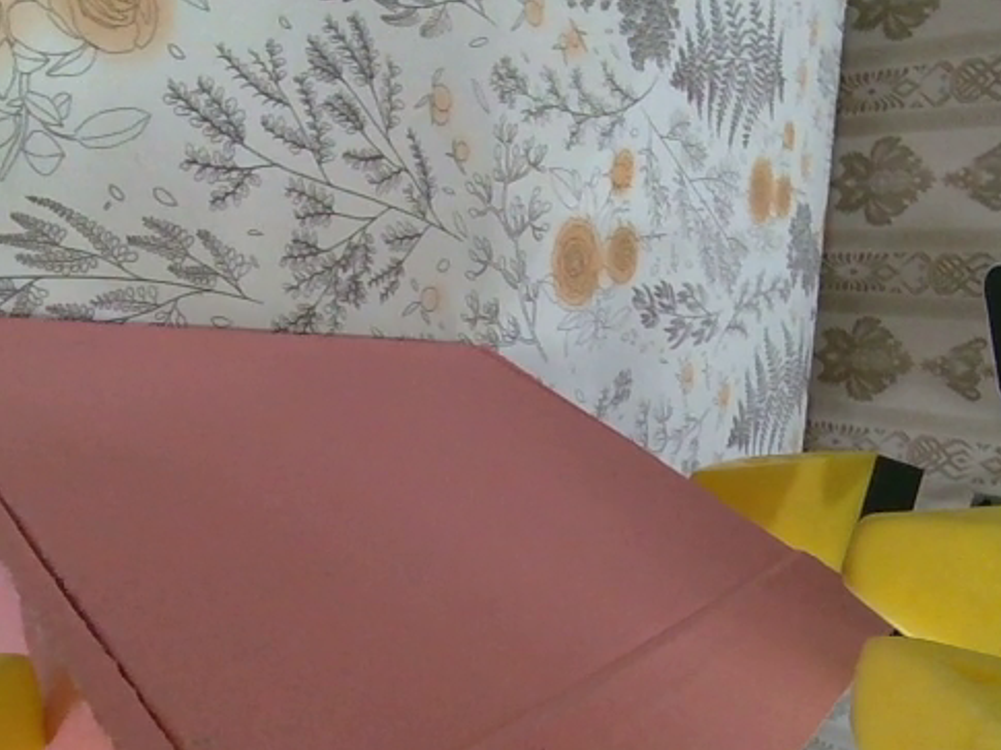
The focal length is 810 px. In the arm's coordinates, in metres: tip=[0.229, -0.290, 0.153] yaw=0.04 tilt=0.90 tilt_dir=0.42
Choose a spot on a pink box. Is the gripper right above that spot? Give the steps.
Pink box: at (364, 614)
Spot straight below the gripper: (331, 636)
Offset right in the picture ≈ 0.010 m
Offset up in the picture ≈ -0.002 m
Picture right, in the arm's axes = (cos(yaw), sin(yaw)) = (cos(0.04), sin(0.04)) = (0.999, 0.040)
Picture up, in the arm's axes = (-sin(yaw), cos(yaw)) = (-0.040, 0.999)
Move = offset right × picture right + offset up × picture up = 0.010 × (0.999, 0.040) + (-0.002) × (-0.040, 0.999) = (0.010, -0.002) m
Target = tip + move = (0.229, -0.290) + (0.010, -0.002) = (0.239, -0.292) m
Distance to move = √(0.010² + (-0.002)²) = 0.010 m
Lined up (within 0.02 m)? 0.010 < 0.02, so yes
